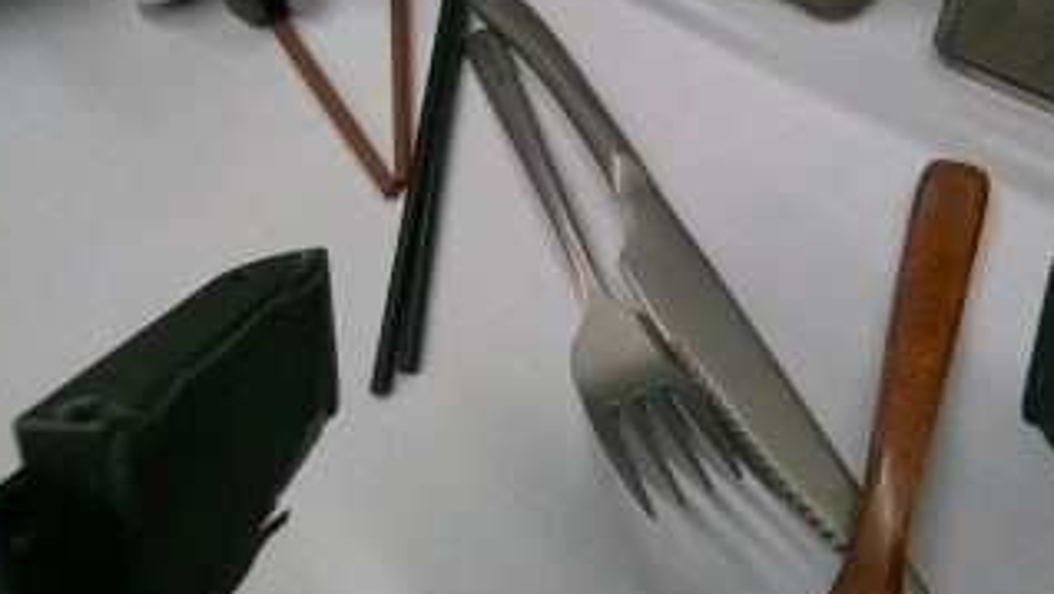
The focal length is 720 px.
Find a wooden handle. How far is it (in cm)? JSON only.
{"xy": [949, 200], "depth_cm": 17.2}
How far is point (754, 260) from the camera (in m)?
0.178
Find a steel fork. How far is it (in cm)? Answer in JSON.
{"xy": [638, 393], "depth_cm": 15.7}
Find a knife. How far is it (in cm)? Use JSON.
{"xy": [720, 353], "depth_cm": 15.8}
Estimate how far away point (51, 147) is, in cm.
26.0
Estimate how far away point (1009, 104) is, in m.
0.197
